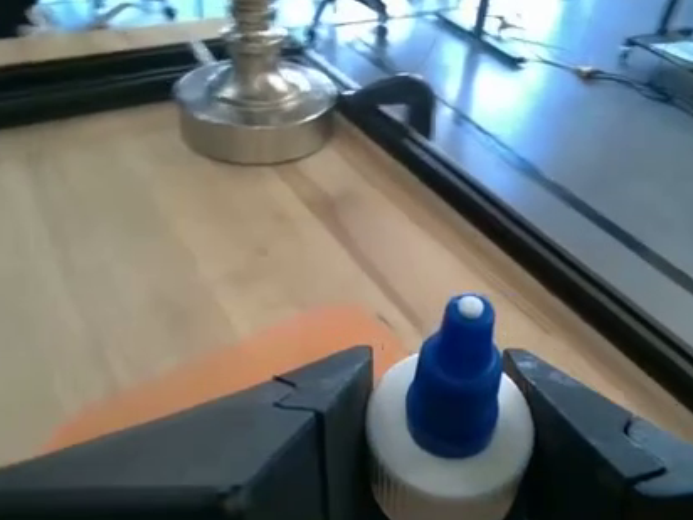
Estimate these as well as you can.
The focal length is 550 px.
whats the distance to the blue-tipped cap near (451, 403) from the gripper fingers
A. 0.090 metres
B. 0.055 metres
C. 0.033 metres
C
